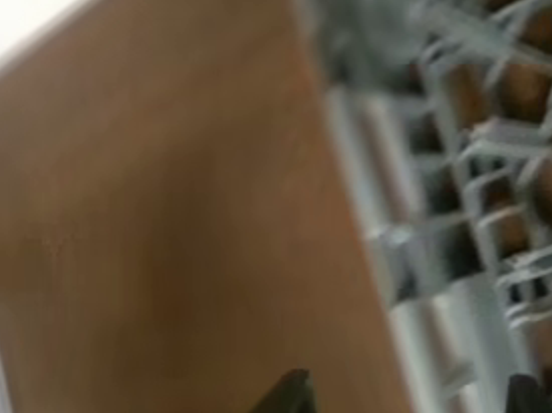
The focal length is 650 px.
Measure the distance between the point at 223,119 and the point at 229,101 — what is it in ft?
0.04

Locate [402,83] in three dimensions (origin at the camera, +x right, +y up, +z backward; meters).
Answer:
(0.064, 0.062, -0.322)

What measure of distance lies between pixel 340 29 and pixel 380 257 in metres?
0.11

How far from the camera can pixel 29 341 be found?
24.58 inches

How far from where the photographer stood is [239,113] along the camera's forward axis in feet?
1.50

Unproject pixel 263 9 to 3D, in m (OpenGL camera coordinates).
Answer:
(-0.007, 0.132, -0.438)

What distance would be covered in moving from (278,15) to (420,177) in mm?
179

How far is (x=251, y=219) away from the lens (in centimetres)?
45.3

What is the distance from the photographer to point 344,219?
1.327 ft

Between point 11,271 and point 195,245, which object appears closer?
point 195,245

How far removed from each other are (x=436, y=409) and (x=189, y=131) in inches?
11.64

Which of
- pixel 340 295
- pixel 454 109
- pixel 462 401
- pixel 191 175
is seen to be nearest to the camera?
pixel 462 401

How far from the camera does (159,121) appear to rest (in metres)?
0.51

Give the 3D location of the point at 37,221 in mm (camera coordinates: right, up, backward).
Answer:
(-201, -12, -612)

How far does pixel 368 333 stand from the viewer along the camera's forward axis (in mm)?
397

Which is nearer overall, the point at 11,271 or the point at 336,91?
the point at 336,91

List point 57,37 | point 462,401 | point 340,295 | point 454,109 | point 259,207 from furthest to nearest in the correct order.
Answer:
point 57,37 > point 259,207 > point 340,295 > point 454,109 > point 462,401

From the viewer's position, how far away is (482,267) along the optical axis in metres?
0.32

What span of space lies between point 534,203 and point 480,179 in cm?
3.0

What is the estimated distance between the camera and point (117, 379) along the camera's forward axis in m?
0.55

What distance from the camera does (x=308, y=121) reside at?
41.8 cm

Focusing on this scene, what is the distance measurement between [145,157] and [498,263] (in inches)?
11.62

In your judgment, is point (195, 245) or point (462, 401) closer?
point (462, 401)
